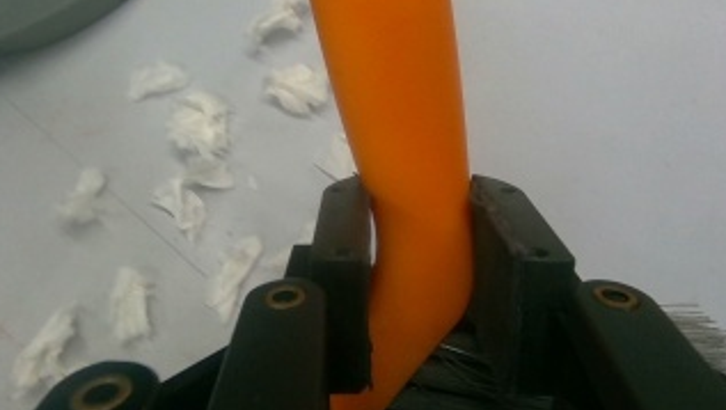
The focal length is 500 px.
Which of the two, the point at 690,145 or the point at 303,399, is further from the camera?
the point at 690,145

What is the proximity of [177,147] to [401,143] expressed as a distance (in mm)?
243

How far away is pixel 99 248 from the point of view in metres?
0.284

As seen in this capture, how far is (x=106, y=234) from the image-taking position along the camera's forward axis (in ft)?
0.942

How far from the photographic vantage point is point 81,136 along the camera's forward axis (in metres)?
0.325

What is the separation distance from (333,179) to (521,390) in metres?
0.194

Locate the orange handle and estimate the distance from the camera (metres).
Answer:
(401, 111), 0.087 metres

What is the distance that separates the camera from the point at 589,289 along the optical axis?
2.86 inches

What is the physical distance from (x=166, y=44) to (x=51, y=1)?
0.132 meters

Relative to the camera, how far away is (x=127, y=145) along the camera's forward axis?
0.312 m

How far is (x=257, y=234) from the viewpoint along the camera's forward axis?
262 millimetres

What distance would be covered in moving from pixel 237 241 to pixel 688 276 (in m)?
0.211

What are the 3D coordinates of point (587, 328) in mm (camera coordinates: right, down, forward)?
(30, 17, 66)

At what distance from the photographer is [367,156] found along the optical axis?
0.093m

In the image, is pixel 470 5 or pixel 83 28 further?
pixel 83 28

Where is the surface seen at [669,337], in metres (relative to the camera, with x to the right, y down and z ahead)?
(0.039, 0.017, 0.062)

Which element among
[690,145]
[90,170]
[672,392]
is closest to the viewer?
[672,392]

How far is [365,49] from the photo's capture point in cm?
8.4
